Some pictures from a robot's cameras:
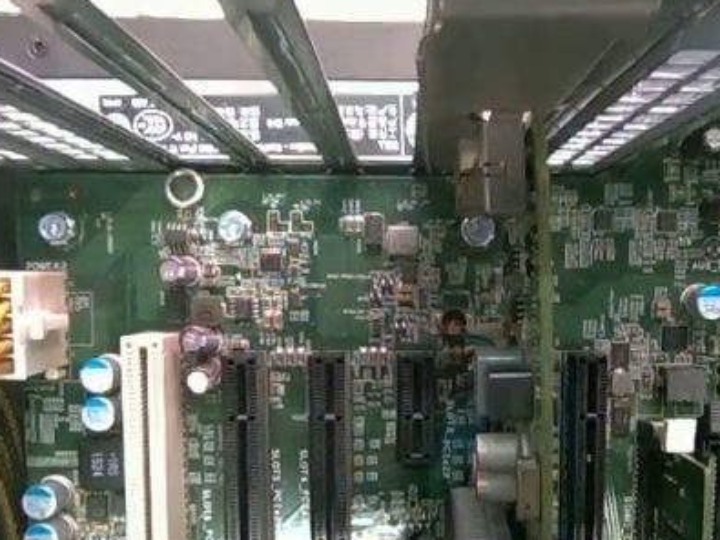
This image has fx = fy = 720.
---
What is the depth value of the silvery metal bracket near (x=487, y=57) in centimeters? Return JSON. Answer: {"answer_cm": 8.8}
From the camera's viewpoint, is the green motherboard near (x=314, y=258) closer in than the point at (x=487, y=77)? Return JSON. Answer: {"answer": false}
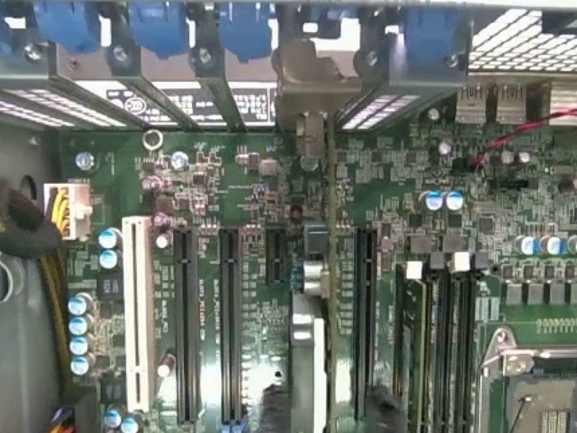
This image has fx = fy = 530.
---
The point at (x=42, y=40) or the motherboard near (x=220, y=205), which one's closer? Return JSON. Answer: {"answer": "point at (x=42, y=40)"}
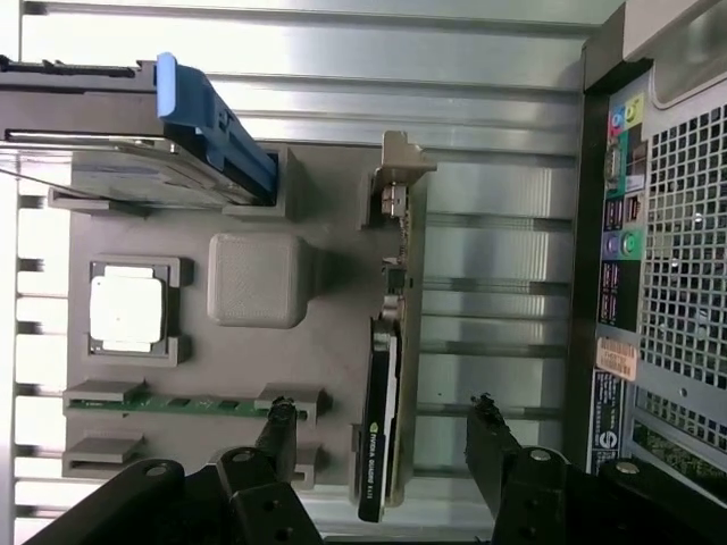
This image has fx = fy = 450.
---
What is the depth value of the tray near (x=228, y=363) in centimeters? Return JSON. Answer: {"answer_cm": 27.6}
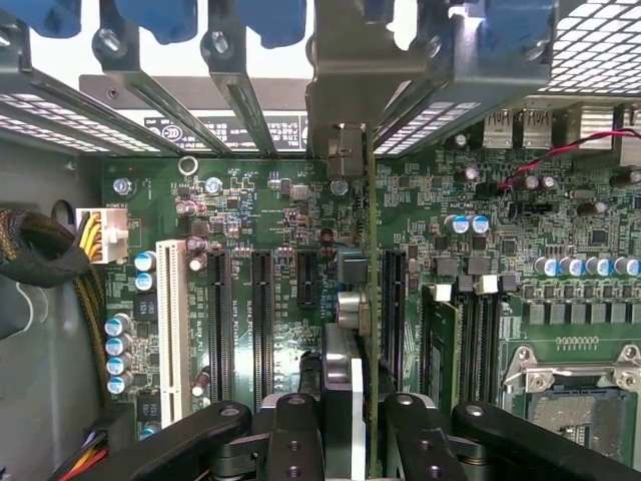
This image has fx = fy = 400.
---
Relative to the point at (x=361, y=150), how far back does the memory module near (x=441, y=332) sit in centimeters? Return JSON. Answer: {"answer_cm": 5.1}
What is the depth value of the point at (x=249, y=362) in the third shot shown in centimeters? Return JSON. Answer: {"answer_cm": 27.6}
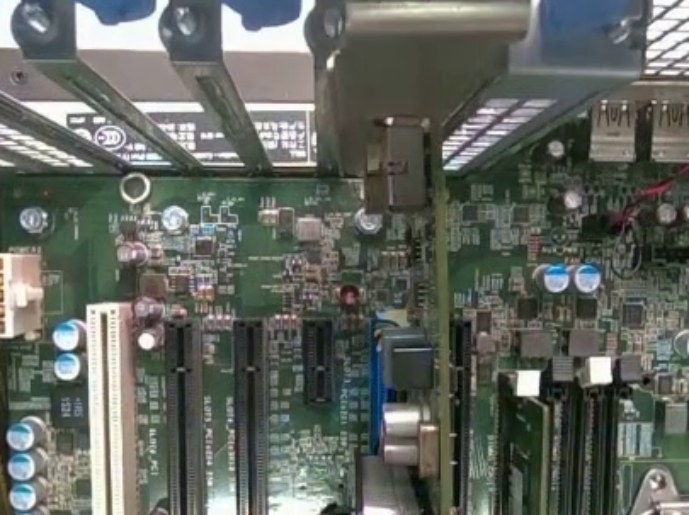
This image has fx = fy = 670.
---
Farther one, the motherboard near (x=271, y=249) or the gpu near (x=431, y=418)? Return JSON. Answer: {"answer": "motherboard"}
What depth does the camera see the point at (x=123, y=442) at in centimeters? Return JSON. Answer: {"answer_cm": 19.1}
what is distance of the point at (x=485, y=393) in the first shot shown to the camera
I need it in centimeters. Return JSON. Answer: {"answer_cm": 11.7}
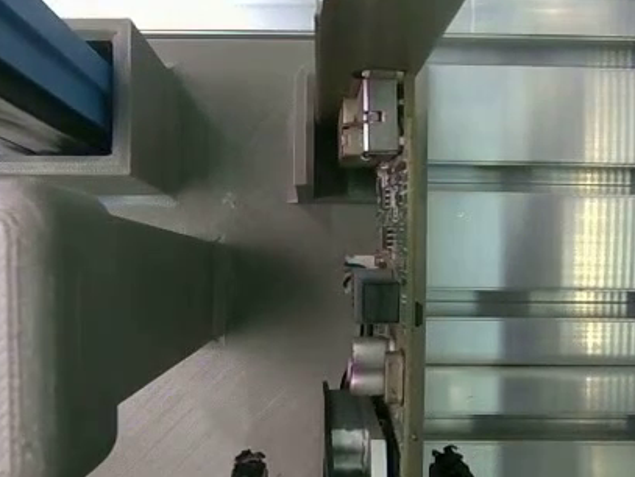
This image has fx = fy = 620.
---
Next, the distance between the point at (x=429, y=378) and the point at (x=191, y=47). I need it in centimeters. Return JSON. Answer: {"answer_cm": 12.8}
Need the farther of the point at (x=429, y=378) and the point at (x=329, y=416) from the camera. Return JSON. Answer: {"answer": "point at (x=429, y=378)"}
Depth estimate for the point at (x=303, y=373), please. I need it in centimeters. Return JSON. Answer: {"answer_cm": 18.9}
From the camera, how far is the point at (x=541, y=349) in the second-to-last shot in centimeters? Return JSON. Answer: {"answer_cm": 20.1}
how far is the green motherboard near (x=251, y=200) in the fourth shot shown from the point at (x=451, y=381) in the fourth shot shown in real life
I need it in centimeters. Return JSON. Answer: {"answer_cm": 11.8}
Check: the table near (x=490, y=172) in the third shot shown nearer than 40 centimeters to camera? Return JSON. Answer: {"answer": true}
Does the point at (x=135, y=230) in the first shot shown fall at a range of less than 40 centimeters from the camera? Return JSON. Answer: {"answer": true}
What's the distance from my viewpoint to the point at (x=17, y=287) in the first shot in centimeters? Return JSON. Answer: {"answer_cm": 15.6}
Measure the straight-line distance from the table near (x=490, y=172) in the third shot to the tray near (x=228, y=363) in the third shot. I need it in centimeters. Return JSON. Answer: {"answer_cm": 20.1}
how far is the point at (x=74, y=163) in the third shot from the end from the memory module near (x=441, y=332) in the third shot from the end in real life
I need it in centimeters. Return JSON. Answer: {"answer_cm": 17.6}
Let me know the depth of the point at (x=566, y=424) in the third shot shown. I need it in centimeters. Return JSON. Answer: {"answer_cm": 26.9}
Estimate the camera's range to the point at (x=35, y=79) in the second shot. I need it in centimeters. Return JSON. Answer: {"answer_cm": 13.2}
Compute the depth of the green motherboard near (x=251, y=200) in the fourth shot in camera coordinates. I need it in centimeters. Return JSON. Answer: {"answer_cm": 18.4}
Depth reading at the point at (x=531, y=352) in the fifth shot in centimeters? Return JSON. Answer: {"answer_cm": 20.1}
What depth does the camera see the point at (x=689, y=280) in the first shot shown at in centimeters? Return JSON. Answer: {"answer_cm": 17.0}
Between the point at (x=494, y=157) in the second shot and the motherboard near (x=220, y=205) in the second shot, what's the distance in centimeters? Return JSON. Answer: {"answer_cm": 12.7}
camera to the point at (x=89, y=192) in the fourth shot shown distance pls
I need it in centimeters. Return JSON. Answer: {"answer_cm": 18.0}
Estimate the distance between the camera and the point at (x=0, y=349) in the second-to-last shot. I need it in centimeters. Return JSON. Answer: {"answer_cm": 19.8}
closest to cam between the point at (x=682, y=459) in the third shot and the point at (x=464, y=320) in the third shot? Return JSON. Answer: {"answer": "point at (x=682, y=459) in the third shot"}
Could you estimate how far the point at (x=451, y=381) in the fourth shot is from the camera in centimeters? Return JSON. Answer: {"answer_cm": 16.4}
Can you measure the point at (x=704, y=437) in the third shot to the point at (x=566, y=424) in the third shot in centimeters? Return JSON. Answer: {"answer_cm": 9.3}
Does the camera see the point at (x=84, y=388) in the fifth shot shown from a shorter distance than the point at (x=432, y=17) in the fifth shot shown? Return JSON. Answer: {"answer": false}
